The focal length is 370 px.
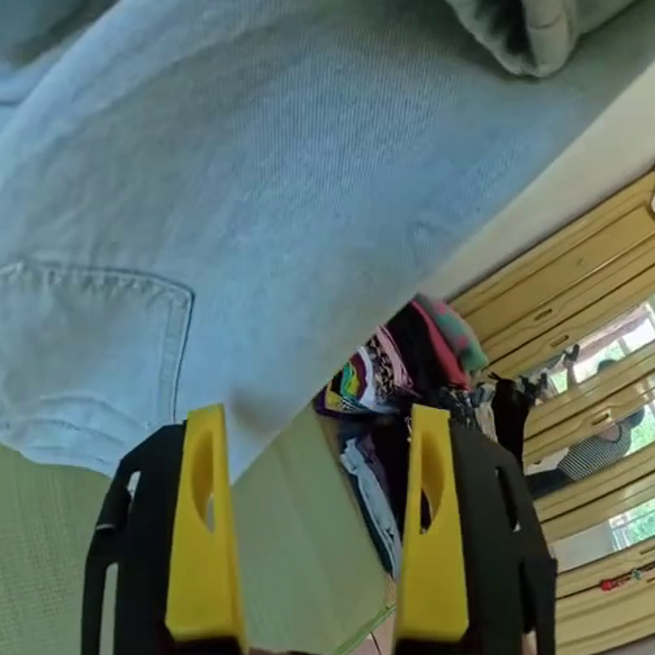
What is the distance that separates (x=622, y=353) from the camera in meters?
1.272

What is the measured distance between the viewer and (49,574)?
27.9 centimetres

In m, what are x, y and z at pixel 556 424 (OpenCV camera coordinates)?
(0.958, 0.354, 1.333)

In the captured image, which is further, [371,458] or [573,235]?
[573,235]

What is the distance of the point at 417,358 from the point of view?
921 mm

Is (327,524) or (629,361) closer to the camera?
(327,524)

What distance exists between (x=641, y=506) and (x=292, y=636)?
62.12 inches

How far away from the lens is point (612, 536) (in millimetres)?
1139

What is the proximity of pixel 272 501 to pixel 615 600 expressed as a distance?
165.5cm

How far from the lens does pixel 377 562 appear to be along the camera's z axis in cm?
76.6

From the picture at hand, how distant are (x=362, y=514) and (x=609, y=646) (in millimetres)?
1543

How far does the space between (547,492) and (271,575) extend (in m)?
1.343

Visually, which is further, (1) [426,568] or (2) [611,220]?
(2) [611,220]

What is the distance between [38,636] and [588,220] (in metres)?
2.096

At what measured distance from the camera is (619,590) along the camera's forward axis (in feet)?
3.363

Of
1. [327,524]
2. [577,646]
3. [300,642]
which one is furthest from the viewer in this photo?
[577,646]

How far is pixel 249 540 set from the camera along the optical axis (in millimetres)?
542

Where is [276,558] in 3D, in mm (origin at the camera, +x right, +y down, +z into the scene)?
(-91, 401, 558)

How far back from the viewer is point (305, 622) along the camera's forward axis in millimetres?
501

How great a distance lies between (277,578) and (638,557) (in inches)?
63.35

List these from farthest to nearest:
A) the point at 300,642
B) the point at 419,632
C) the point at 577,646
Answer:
the point at 577,646
the point at 300,642
the point at 419,632

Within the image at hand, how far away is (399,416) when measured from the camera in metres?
0.939

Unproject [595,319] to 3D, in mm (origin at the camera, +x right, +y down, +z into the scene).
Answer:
(1124, -94, 1345)
